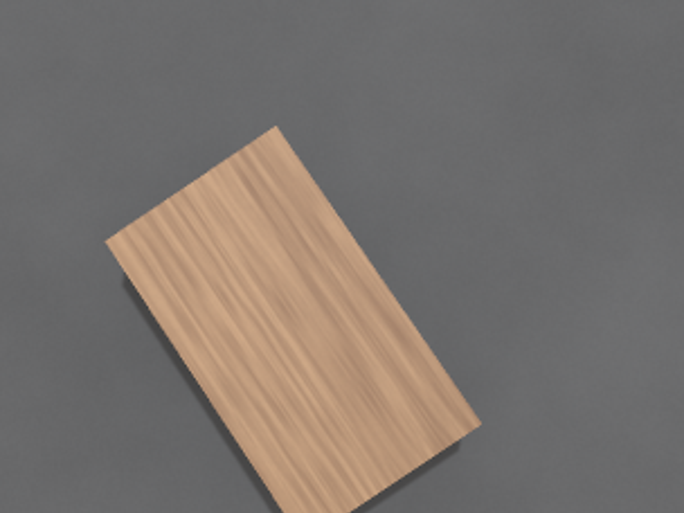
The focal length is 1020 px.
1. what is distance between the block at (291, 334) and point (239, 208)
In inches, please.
1.0 inches
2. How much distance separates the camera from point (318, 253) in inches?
7.5 inches
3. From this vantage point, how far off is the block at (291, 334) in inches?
7.4 inches
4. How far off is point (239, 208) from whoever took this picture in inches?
7.5 inches
